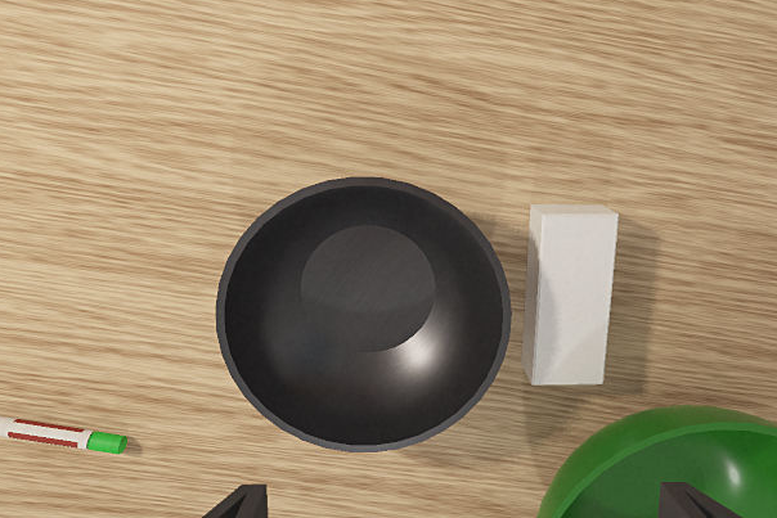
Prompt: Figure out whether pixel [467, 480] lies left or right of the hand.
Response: Right

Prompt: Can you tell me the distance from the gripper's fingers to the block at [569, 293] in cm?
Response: 12.9 centimetres

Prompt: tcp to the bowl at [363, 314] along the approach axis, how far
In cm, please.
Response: 13.1 centimetres

